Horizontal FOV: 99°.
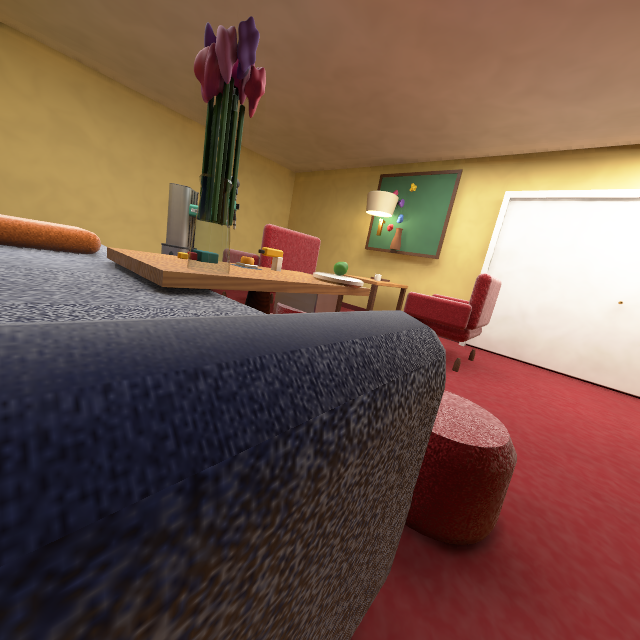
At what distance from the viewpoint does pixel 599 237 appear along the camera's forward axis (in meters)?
3.11

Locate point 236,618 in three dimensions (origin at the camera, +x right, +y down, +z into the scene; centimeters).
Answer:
(-5.8, 20.6, 18.8)

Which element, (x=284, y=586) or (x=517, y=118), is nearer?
(x=284, y=586)

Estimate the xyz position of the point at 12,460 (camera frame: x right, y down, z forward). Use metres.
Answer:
(-0.122, 0.056, 0.108)

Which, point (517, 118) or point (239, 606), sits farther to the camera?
point (517, 118)

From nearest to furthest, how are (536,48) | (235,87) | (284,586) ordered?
(284,586) → (235,87) → (536,48)

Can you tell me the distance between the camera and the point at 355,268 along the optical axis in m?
5.39

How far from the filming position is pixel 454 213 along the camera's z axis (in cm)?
419.1

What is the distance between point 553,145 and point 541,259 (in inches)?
53.50

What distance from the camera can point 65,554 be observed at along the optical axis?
10.8 centimetres

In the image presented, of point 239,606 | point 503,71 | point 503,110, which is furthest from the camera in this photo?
point 503,110

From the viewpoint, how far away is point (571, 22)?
184.2 centimetres

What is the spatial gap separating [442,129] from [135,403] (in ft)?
14.39

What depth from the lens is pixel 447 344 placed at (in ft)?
12.96

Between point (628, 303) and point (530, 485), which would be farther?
point (628, 303)

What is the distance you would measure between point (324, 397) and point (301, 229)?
644.3cm

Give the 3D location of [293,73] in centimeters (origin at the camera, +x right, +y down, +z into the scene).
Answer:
(-28.1, -261.4, 289.0)

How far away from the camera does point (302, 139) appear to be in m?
4.47

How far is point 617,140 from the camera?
2.98 m

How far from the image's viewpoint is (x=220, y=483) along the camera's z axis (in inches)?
6.22

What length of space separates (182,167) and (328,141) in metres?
2.48

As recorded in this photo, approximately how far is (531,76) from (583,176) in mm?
1658

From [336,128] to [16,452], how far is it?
4.71 meters
